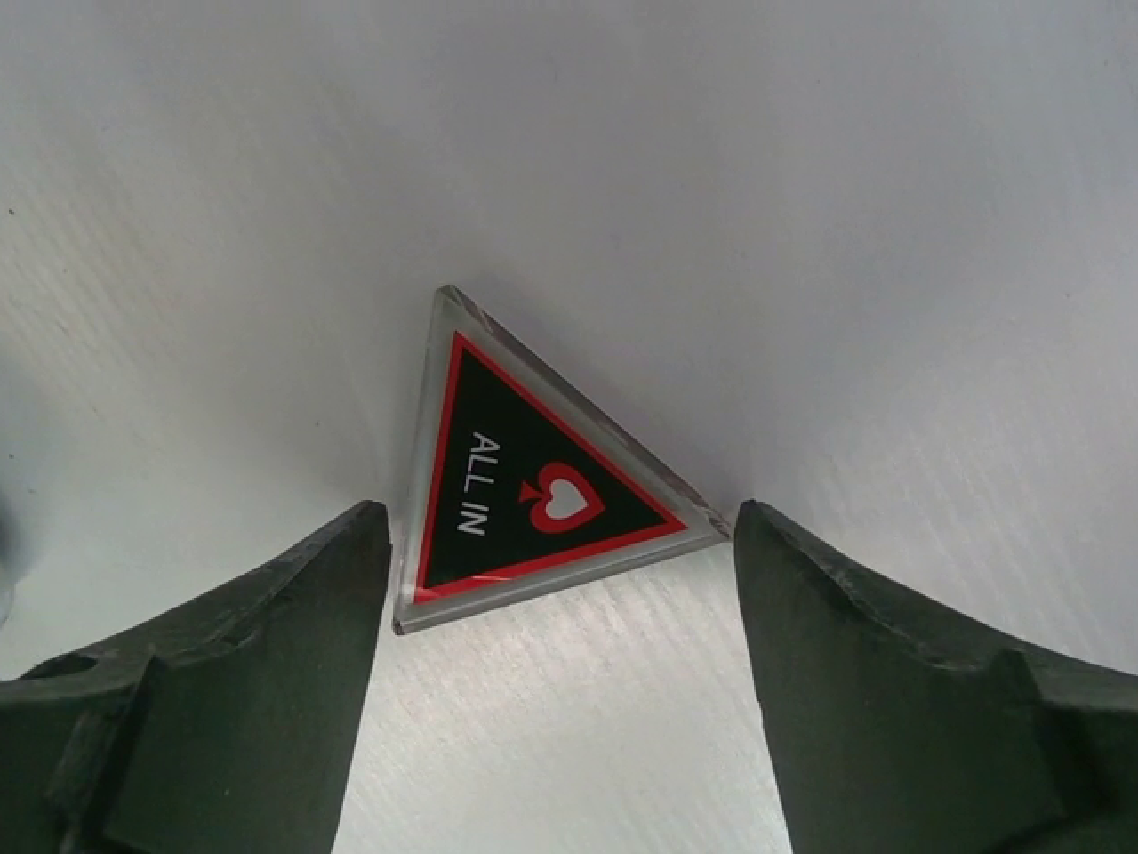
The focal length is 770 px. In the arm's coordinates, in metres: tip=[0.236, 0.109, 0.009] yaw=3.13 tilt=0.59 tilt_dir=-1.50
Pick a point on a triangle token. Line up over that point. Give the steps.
Triangle token: at (544, 502)
Spot straight below the gripper: (562, 514)
Error right in the image ≈ -0.003 m
Error up in the image ≈ 0.003 m
Image right, in the arm's axes = (cos(yaw), sin(yaw)) = (cos(3.13), sin(3.13)) = (-1.000, 0.012)
Image up, in the arm's axes = (-sin(yaw), cos(yaw)) = (-0.012, -1.000)
Move = error right × image right + error up × image up = -0.003 × (-1.000, 0.012) + 0.003 × (-0.012, -1.000) = (0.003, -0.003) m
New position = tip + move = (0.236, 0.109) + (0.003, -0.003) = (0.239, 0.106) m
Length of the move = √(0.003² + (-0.003)²) = 0.004 m
Lined up before the move (within 0.02 m)? 0.004 < 0.02, so yes
